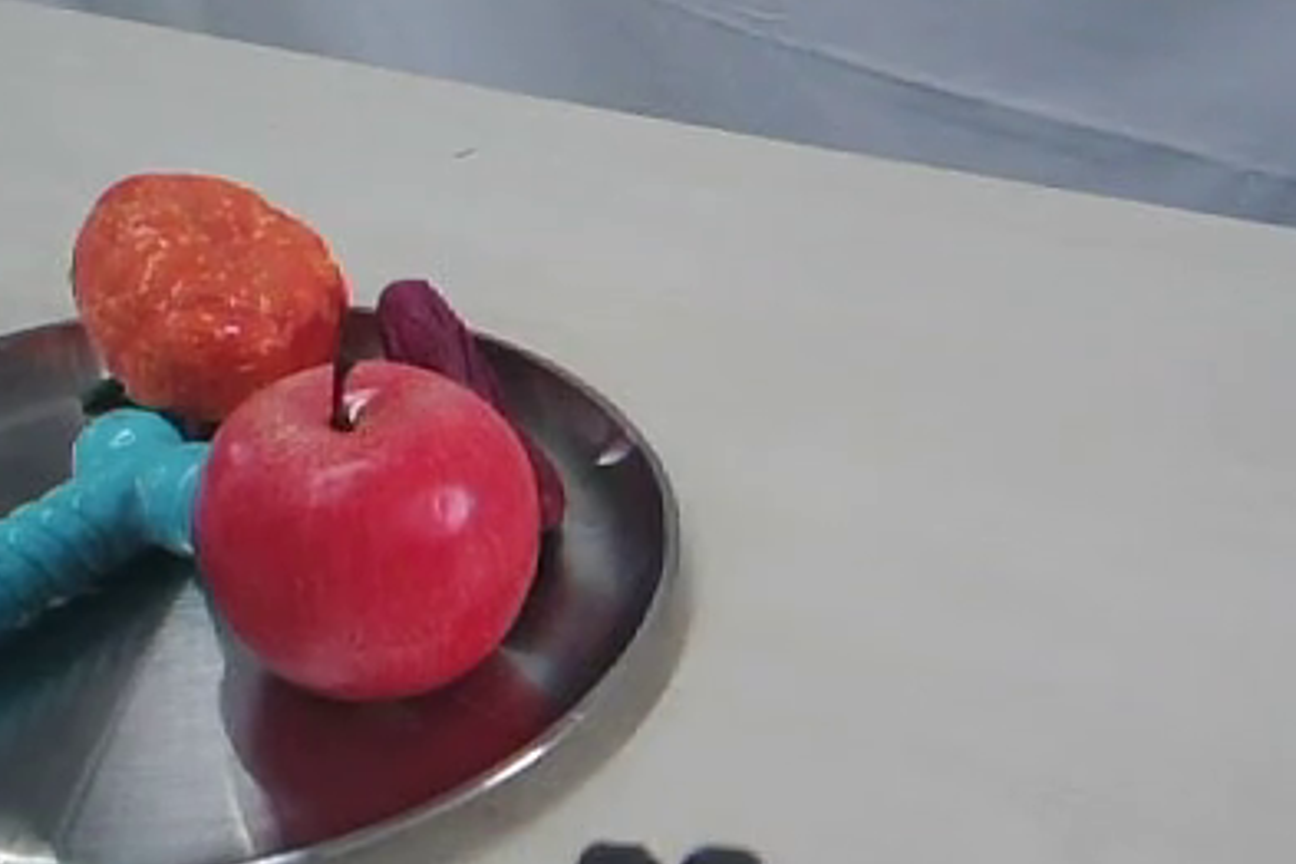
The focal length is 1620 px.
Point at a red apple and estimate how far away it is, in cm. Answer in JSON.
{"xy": [367, 509], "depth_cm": 36.5}
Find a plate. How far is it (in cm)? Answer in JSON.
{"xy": [113, 756], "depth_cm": 38.8}
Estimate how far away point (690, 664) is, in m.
0.421
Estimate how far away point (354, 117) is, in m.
0.725
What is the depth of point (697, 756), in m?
0.393
